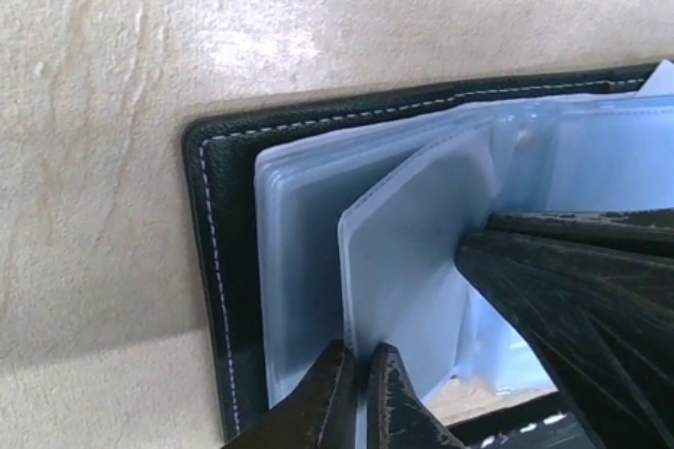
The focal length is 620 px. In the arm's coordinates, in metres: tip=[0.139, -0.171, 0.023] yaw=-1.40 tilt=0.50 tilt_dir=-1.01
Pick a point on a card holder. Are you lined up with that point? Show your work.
Card holder: pixel (215, 233)
Where the gripper would land: (332, 304)
Offset right in the picture: about -0.026 m
Offset up in the picture: about 0.035 m
Picture right, in the arm's axes = (cos(yaw), sin(yaw)) = (cos(-1.40), sin(-1.40)) = (0.170, -0.985)
Picture up, in the arm's axes = (-sin(yaw), cos(yaw)) = (0.985, 0.170)
Move = offset right * picture right + offset up * picture up = -0.026 * (0.170, -0.985) + 0.035 * (0.985, 0.170) = (0.030, 0.032) m
New position = tip + move = (0.139, -0.171) + (0.030, 0.032) = (0.169, -0.139) m
Length of the move = sqrt(0.030^2 + 0.032^2) = 0.044 m
Lined up (within 0.02 m)? 0.044 >= 0.02, so no
